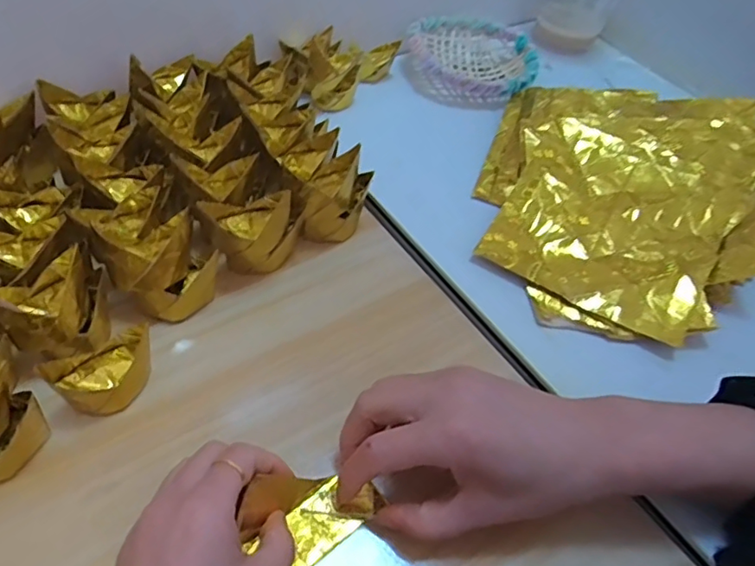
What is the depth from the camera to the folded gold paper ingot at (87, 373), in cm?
32.3
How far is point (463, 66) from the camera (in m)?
0.55
